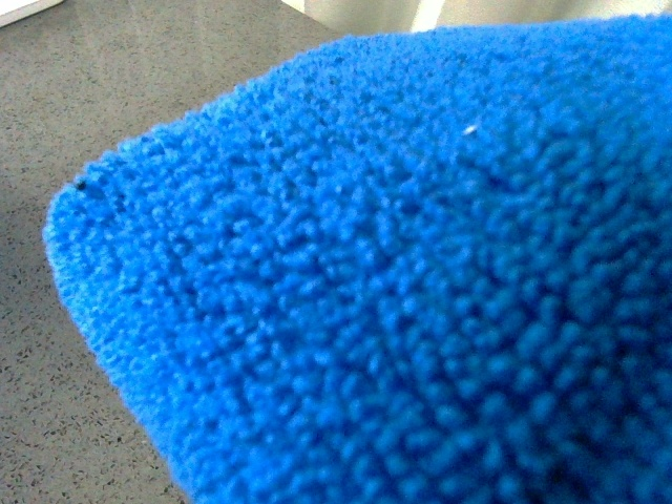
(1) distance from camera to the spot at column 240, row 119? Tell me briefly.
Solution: The depth of the spot at column 240, row 119 is 8.6 centimeters.
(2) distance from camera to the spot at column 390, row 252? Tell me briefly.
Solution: The depth of the spot at column 390, row 252 is 6.2 centimeters.
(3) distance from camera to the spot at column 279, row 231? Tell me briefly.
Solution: The depth of the spot at column 279, row 231 is 6.8 centimeters.
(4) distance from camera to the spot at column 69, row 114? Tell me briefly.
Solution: The depth of the spot at column 69, row 114 is 36.6 centimeters.
